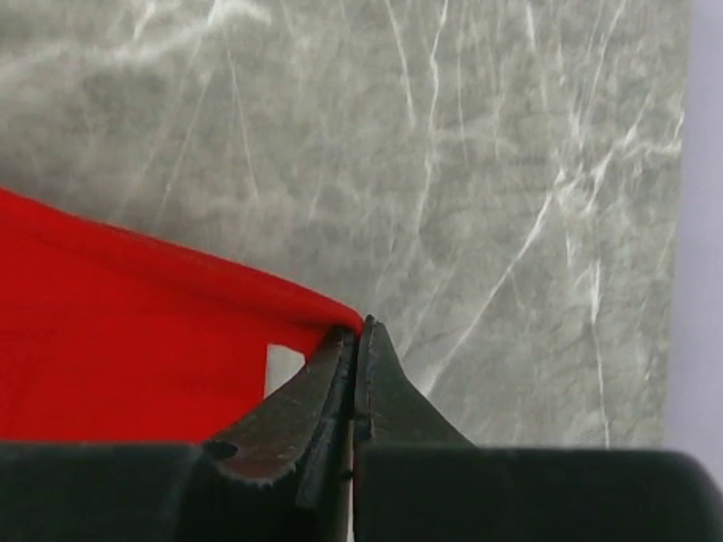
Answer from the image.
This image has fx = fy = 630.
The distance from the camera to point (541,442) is 30.7 cm.
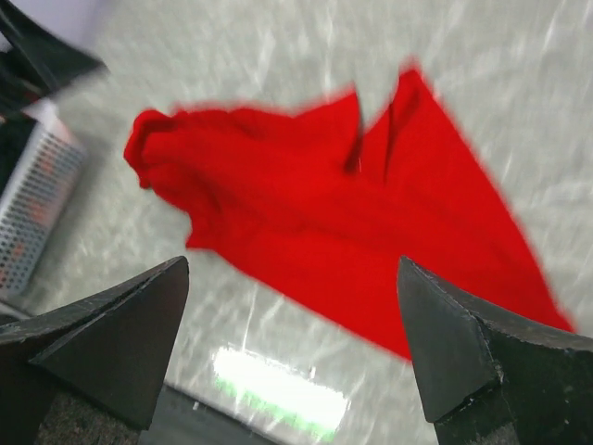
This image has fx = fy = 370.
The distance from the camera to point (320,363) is 39.3 cm.
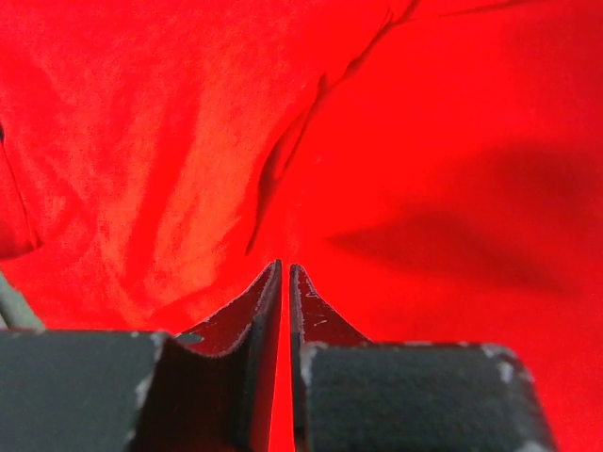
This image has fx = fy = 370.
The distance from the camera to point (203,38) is 14.4 cm.
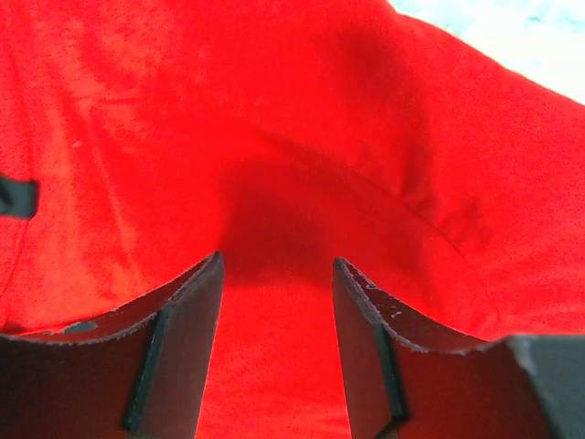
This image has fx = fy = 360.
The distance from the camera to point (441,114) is 13.4 cm.
